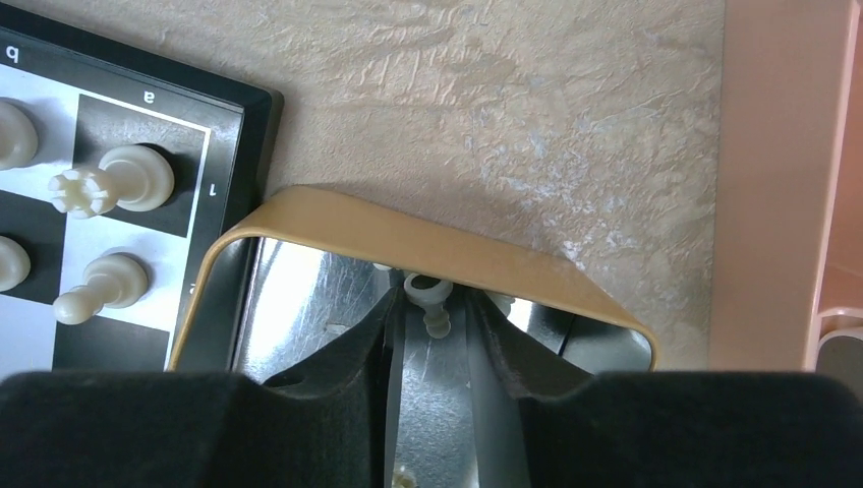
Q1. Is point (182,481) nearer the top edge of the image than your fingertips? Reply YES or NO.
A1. NO

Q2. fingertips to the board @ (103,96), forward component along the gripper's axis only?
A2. approx. 21 mm

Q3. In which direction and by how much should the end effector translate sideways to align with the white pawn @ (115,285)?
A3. left by 89 mm

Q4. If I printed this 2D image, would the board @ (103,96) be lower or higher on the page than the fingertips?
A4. higher

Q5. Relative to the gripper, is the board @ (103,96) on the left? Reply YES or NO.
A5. YES

